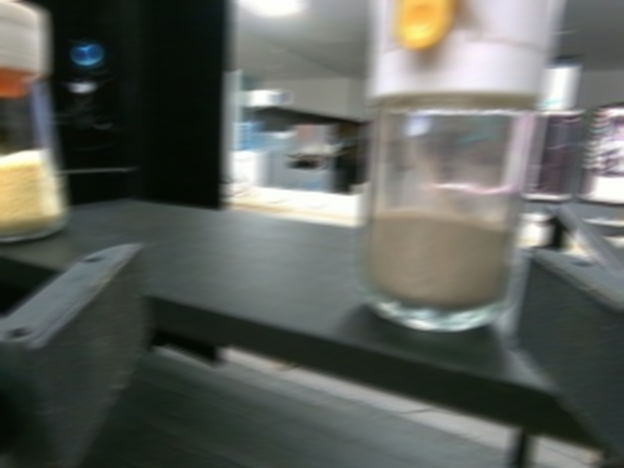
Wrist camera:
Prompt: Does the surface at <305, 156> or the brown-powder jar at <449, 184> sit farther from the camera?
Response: the surface at <305, 156>

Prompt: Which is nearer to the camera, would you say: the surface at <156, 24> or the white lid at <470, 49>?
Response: the white lid at <470, 49>

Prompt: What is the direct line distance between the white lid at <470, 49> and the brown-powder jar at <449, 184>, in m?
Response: around 0.04 m

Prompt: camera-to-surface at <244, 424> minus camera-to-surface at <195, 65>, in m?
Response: around -1.14 m

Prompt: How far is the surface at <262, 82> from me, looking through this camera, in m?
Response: around 5.26 m

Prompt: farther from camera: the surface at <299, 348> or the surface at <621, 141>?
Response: the surface at <621, 141>

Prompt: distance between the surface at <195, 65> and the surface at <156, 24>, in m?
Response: around 0.17 m

